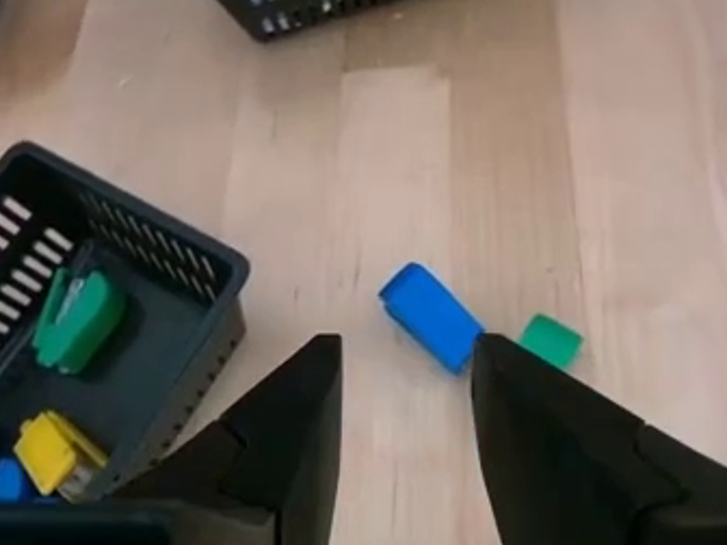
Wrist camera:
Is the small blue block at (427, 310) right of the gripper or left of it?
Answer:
right
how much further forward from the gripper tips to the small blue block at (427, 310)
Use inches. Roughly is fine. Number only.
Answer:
5
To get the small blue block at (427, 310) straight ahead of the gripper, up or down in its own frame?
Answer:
down
